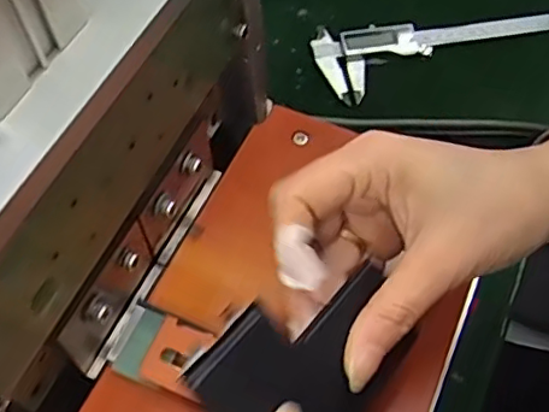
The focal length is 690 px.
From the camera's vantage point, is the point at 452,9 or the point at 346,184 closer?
the point at 346,184

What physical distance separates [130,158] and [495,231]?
0.142 metres

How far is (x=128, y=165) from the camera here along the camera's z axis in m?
0.273

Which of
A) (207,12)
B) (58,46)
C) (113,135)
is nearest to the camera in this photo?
(58,46)

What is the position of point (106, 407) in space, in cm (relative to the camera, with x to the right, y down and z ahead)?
(-7.3, 8.8, 30.8)

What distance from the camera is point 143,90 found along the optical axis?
0.873 ft

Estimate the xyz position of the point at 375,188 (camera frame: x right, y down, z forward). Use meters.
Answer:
(0.037, -0.006, 0.254)

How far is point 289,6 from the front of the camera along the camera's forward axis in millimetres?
581

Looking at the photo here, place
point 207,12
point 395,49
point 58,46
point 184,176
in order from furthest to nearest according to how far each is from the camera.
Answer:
point 395,49, point 184,176, point 207,12, point 58,46

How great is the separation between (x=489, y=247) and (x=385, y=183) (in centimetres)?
4.6

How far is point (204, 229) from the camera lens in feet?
1.144

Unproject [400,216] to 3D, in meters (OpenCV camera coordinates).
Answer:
(0.048, 0.004, 0.258)

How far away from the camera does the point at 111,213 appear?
0.891 feet

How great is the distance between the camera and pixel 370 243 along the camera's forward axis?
0.283m

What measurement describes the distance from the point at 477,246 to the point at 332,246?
0.190 ft

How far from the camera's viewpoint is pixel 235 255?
1.135 ft

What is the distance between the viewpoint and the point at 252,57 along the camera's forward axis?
0.346m

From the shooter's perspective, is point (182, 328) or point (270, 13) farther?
point (270, 13)

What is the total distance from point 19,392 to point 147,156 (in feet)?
0.349

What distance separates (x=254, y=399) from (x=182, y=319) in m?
0.098

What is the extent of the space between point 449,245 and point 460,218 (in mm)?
11

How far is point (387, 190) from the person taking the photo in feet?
0.838
